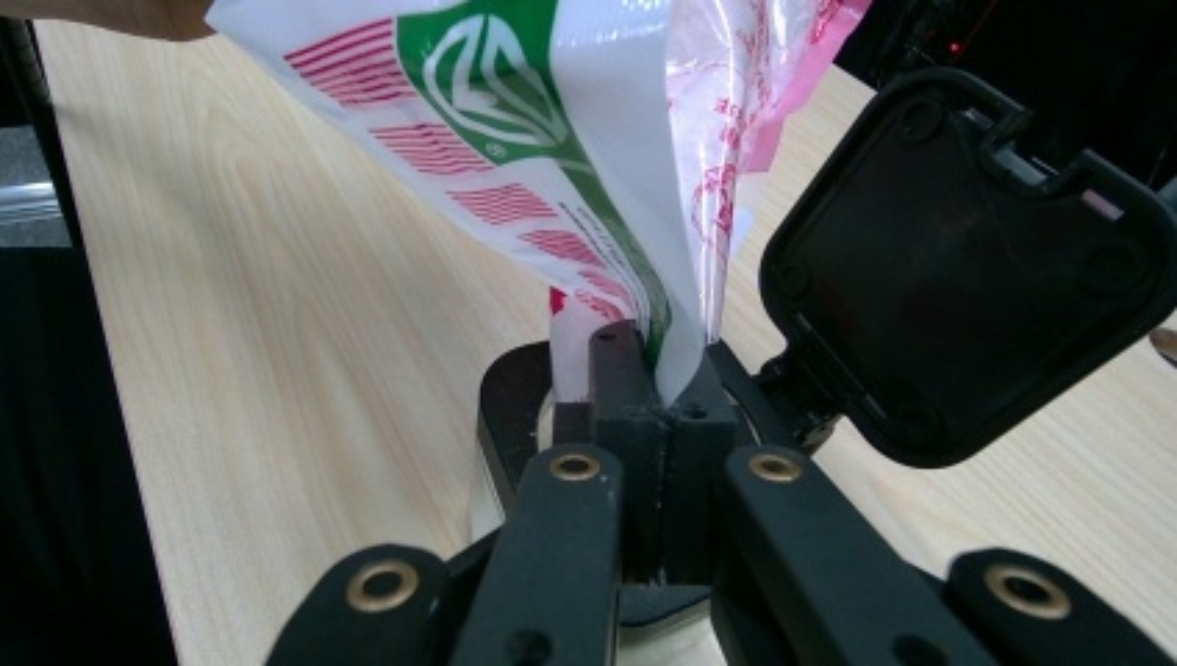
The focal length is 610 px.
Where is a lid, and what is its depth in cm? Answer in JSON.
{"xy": [970, 270], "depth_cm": 12.8}
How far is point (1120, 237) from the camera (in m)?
0.107
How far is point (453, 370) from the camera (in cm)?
24.9
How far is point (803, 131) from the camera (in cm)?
46.6
